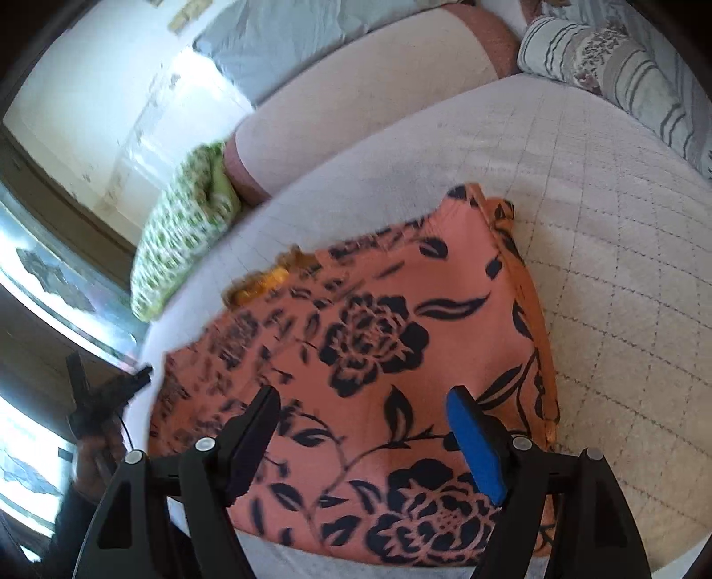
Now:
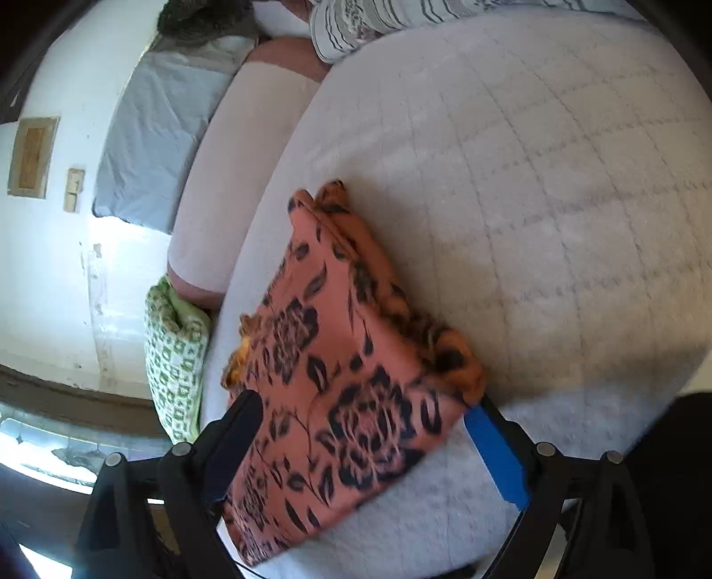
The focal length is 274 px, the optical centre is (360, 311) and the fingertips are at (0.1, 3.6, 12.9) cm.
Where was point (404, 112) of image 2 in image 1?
[613, 203]
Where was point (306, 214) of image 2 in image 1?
[481, 225]
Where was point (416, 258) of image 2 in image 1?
[568, 378]
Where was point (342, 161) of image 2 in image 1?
[516, 183]
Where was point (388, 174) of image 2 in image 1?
[572, 251]
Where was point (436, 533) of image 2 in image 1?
out of view
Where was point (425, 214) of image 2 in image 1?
[599, 341]
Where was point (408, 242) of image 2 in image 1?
[568, 354]
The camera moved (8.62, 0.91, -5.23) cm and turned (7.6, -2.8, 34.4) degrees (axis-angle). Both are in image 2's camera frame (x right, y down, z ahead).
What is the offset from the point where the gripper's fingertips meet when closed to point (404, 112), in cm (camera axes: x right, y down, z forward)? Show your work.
In image 1: (613, 203)
Lens distortion: too large to triangulate
Depth by eye ≈ 18.9 cm
Right of the camera ≈ 3.9 cm
Down from the camera ≈ -17.2 cm
Offset = (right, down, depth) - fingertips = (3.9, -17.2, 18.9) - (0.1, 3.6, 12.9) = (3.8, -20.8, 6.0) cm
Would the fingertips close on that exact spot? no
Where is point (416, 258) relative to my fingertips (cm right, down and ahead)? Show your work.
In image 1: (568, 378)
Lens distortion: too large to triangulate
Depth by eye ≈ 16.1 cm
Right of the camera = (x - centre x) · depth / focal length = (416 - 360) · 16.1 / 274 = 3.3 cm
Down from the camera = (y - centre y) · depth / focal length = (258 - 311) · 16.1 / 274 = -3.1 cm
Offset = (right, down, depth) - fingertips = (3.3, -3.1, 16.1) - (0.1, 3.6, 12.9) = (3.2, -6.7, 3.2) cm
Would the fingertips close on that exact spot? no
